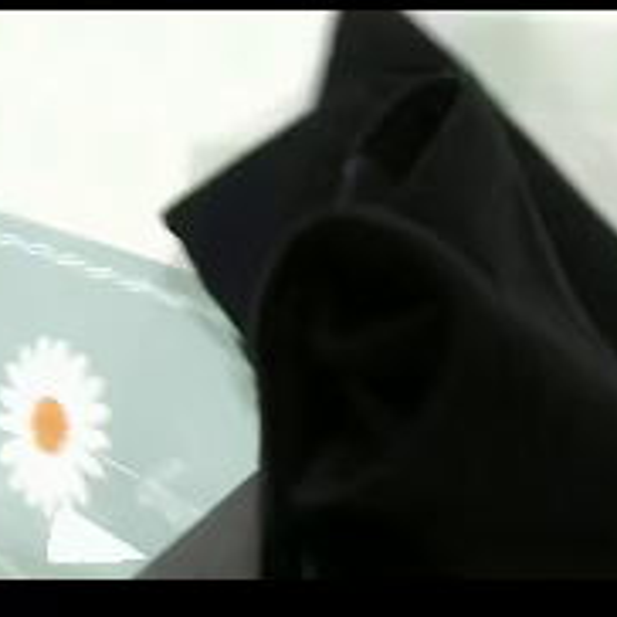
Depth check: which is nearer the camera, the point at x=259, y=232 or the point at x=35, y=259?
The point at x=259, y=232.
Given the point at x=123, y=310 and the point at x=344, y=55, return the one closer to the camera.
The point at x=344, y=55.
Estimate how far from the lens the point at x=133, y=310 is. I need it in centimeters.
51.3cm.
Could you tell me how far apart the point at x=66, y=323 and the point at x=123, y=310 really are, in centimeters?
6.0cm.
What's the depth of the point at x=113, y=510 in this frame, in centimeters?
51.5cm.
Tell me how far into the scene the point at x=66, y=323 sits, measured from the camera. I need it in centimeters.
54.9cm.
